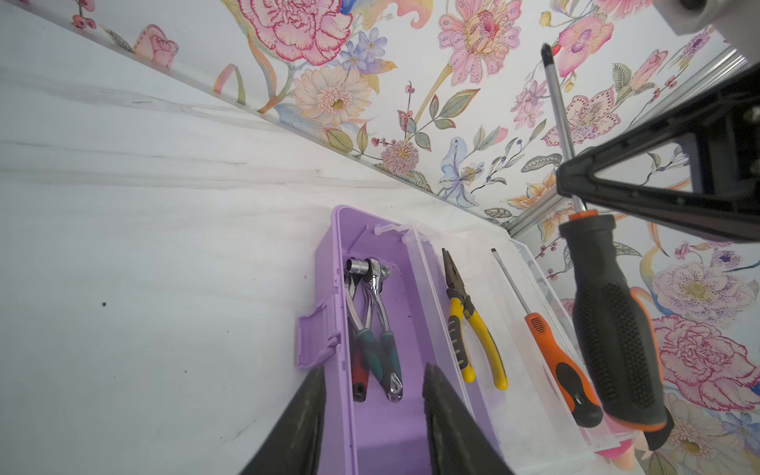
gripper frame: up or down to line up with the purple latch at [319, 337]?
down
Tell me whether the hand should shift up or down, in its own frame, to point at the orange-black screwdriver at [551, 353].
down
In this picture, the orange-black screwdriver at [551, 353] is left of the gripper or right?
right
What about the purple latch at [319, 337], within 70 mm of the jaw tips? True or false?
false
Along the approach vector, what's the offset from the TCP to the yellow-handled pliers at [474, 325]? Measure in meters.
0.166
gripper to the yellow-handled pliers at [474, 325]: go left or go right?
right
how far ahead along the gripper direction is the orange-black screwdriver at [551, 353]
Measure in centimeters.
13.0
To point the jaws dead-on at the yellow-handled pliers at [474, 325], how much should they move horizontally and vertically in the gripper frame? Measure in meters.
0.115 to the right / 0.140 down
